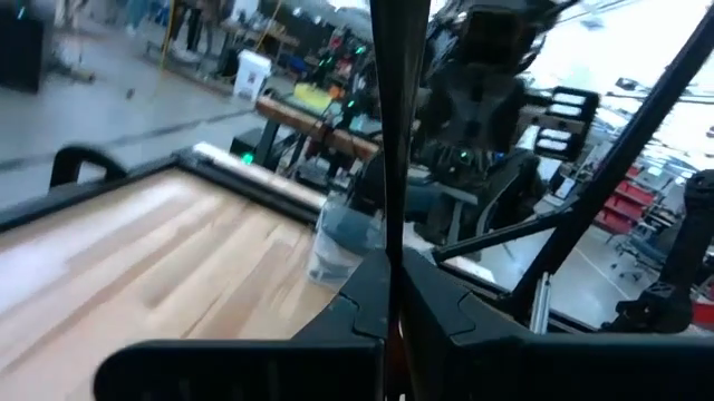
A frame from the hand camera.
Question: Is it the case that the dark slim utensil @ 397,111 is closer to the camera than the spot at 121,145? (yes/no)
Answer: Yes.

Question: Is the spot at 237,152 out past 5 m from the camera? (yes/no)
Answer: No.

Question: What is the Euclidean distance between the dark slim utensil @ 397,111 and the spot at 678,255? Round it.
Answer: 0.8 m.

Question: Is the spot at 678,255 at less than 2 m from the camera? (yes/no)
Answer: Yes.

